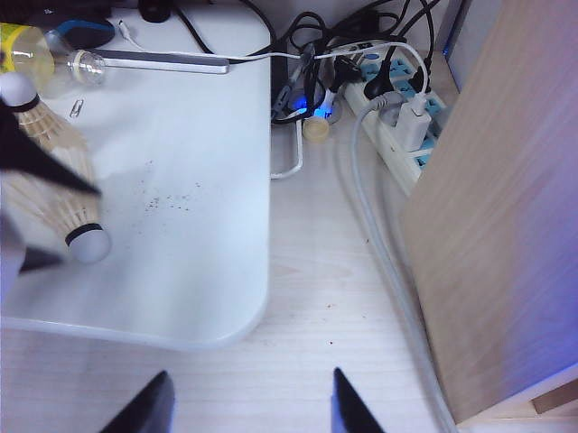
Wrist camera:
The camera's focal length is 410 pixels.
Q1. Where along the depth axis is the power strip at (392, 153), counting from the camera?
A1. Approximately 18.0 inches.

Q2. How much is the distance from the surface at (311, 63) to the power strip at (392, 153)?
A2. Approximately 6.1 inches.

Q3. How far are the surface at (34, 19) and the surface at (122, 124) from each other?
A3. Approximately 6.2 inches.

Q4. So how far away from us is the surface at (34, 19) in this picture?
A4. Approximately 17.0 inches.

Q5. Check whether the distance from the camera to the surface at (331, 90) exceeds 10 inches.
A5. Yes.

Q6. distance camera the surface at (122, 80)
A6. Approximately 17.7 inches.

